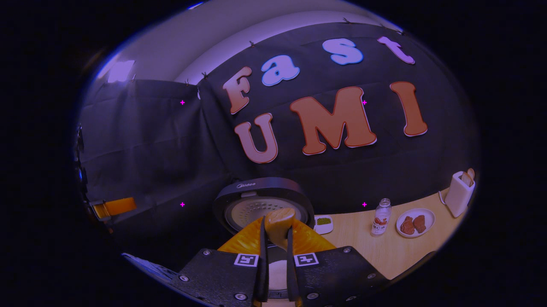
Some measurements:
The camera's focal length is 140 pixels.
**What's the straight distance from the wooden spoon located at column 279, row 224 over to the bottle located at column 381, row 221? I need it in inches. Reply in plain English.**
About 18 inches, straight-line.

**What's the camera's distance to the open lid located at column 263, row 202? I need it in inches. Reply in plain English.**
10 inches, roughly.

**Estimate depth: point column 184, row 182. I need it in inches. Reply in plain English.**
I'd say 27 inches.

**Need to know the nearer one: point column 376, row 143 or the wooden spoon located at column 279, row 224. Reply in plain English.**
The wooden spoon located at column 279, row 224 is closer to the camera.

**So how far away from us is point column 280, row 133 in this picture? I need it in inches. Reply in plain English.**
Point column 280, row 133 sits about 29 inches away.

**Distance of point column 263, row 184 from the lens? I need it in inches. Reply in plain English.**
Depth: 9 inches.

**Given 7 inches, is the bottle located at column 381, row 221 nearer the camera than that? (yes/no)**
No

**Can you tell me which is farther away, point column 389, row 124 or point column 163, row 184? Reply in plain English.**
point column 163, row 184

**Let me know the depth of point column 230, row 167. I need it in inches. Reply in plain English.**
Approximately 40 inches.

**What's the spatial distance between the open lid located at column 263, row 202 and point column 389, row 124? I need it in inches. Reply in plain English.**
~25 inches

